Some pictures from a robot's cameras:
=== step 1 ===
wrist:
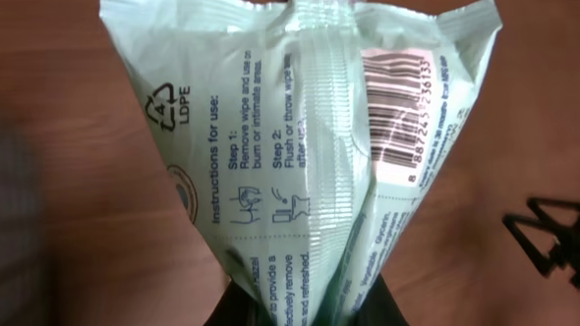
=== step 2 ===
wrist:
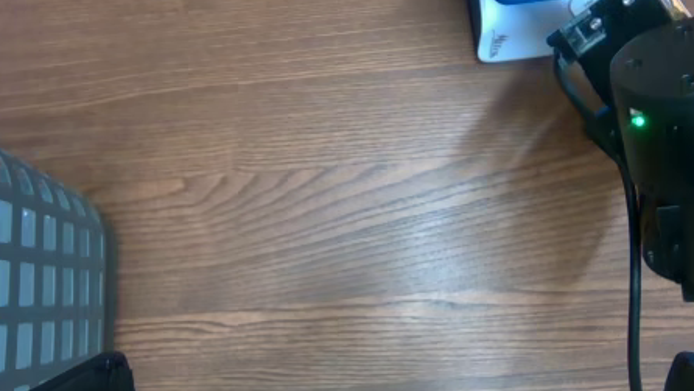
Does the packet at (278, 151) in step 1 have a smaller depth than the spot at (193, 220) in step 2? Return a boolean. True
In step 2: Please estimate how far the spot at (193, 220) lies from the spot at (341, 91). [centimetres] Around 18.3 centimetres.
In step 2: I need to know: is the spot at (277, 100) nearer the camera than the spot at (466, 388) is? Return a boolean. False
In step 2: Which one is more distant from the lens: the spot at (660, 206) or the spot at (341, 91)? The spot at (341, 91).
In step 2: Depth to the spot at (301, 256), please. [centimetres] Around 45.8 centimetres.
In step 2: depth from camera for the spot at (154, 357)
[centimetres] Around 45.3 centimetres.
